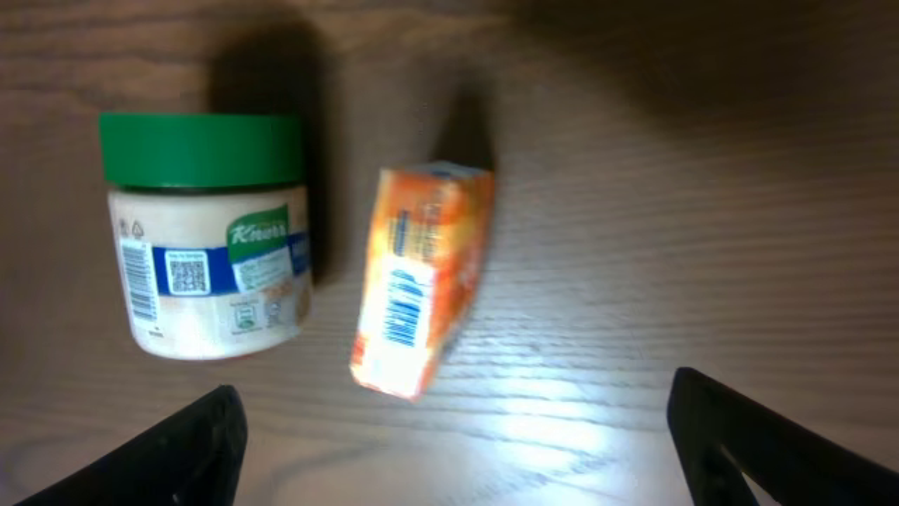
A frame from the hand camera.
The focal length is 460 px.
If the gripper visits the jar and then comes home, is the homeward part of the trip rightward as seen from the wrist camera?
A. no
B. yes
B. yes
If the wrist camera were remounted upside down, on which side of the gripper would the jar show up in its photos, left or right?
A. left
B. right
B. right
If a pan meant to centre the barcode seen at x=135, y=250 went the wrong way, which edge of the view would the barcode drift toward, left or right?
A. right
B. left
B. left
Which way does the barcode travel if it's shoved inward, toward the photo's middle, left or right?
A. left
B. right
B. right
